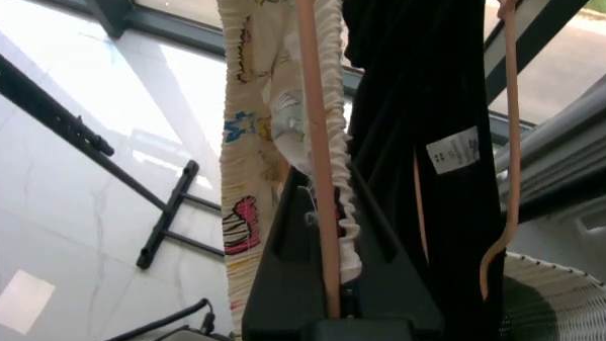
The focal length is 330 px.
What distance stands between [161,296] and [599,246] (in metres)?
1.814

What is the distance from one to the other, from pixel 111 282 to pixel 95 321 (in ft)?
0.486

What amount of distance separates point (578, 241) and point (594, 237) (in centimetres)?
6.5

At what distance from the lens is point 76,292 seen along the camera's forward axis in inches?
50.50

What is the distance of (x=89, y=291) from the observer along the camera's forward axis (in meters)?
1.286

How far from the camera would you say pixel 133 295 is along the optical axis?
1.283 metres

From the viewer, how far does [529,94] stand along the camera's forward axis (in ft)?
4.607

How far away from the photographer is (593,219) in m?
1.355

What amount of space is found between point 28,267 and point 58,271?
127 mm

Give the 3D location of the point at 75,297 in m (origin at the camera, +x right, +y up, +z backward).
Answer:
(-0.917, -0.514, -1.275)

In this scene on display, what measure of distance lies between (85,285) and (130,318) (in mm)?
240

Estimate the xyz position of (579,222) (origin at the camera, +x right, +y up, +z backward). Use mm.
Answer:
(1167, -219, -1402)

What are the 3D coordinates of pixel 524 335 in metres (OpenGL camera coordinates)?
(0.687, -0.513, -1.024)

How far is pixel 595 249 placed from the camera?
4.536 ft

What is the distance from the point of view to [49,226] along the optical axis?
1392mm

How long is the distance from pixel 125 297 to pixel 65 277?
0.921ft

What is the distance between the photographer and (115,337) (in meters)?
1.211

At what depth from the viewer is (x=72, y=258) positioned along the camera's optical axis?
4.393 feet
